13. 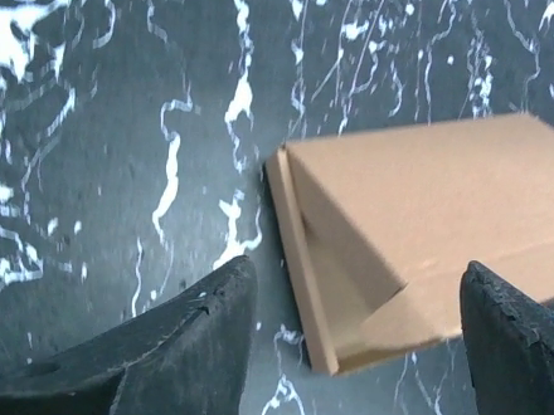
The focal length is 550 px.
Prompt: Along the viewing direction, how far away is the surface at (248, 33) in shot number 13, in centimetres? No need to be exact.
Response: 36

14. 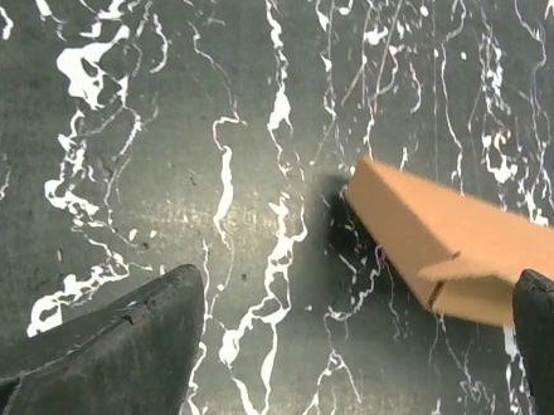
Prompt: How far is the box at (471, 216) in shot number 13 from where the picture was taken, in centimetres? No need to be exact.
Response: 26

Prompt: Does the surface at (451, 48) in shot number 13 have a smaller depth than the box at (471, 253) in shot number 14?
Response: no

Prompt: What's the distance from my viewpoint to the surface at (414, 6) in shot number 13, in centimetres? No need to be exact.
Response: 40

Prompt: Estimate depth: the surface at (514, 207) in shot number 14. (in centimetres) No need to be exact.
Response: 42

